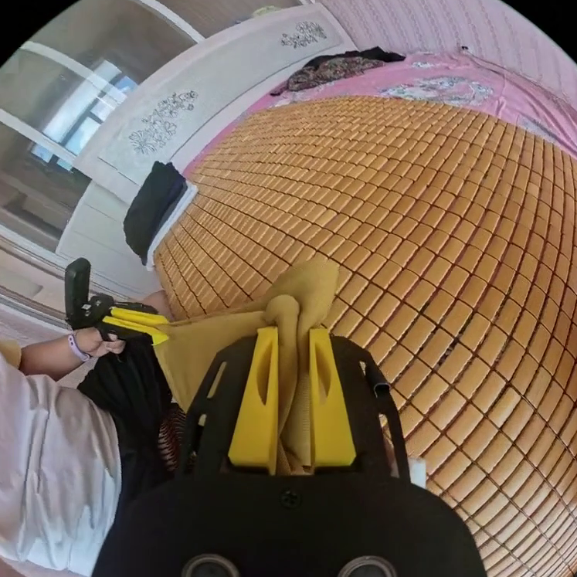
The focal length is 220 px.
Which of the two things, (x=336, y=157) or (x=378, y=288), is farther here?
(x=336, y=157)

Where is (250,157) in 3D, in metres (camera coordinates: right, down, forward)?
(-0.118, -0.419, 0.632)

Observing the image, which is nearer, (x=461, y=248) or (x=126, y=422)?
(x=461, y=248)

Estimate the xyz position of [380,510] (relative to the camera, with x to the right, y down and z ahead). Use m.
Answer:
(0.023, 0.052, 0.031)

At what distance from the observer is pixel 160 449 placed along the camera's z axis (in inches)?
12.75

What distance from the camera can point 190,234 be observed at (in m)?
0.588

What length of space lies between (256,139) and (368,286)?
0.736 metres

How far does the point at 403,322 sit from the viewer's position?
0.220 metres

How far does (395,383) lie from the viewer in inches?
7.69

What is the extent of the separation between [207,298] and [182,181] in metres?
0.504

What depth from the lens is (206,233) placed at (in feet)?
1.749

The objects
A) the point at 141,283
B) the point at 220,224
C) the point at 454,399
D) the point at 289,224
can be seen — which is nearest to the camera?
the point at 454,399

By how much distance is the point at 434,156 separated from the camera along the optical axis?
30.5cm

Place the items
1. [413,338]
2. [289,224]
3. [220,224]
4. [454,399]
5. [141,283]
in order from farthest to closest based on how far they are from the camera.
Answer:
[141,283], [220,224], [289,224], [413,338], [454,399]

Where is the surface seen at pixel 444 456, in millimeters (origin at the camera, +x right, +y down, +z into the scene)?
(157, 156, 135)

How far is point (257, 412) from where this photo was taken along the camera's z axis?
66 millimetres

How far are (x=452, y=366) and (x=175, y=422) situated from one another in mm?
550

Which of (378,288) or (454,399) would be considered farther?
(378,288)

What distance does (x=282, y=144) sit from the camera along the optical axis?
0.568 m

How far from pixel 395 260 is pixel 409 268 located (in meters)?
0.022

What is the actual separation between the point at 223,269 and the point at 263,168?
1.046 feet

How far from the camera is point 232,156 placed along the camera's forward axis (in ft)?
2.414

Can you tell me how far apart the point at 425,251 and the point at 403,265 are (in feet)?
0.118
